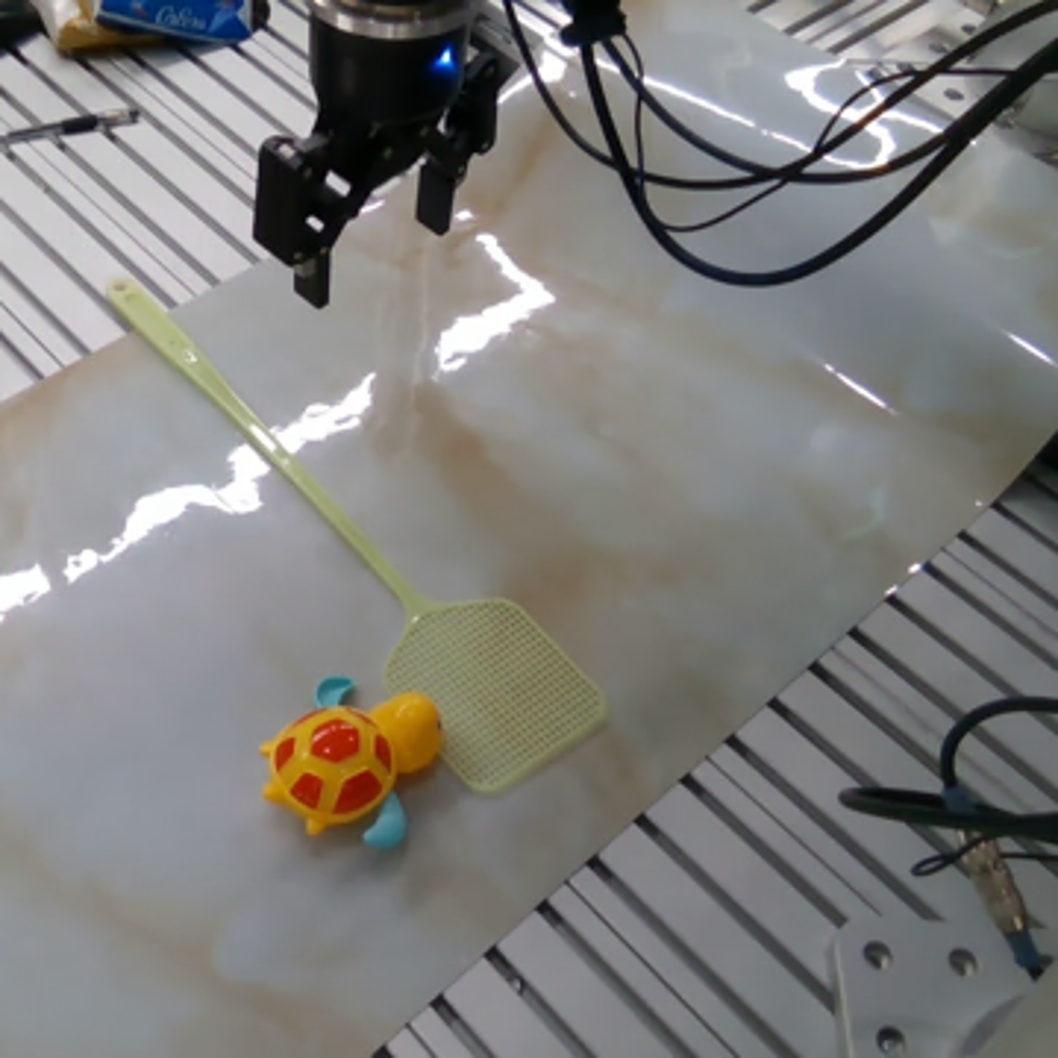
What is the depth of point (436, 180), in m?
0.738
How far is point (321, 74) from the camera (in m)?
0.633
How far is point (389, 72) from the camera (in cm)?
61.4
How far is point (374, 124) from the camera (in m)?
0.657
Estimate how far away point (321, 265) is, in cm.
69.8
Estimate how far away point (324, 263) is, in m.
0.699
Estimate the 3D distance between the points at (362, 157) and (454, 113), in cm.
9.0
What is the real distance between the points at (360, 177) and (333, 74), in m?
0.055
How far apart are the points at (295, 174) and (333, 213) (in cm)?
4.1
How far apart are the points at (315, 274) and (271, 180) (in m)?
0.066
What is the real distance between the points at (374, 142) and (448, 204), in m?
0.093
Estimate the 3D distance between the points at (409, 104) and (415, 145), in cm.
6.1
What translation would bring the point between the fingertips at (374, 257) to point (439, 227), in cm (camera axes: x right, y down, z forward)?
3.6, -1.9, 1.2
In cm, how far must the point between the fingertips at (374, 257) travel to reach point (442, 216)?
4.4
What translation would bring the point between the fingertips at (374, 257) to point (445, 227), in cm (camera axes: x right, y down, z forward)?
3.9, -1.8, 1.0
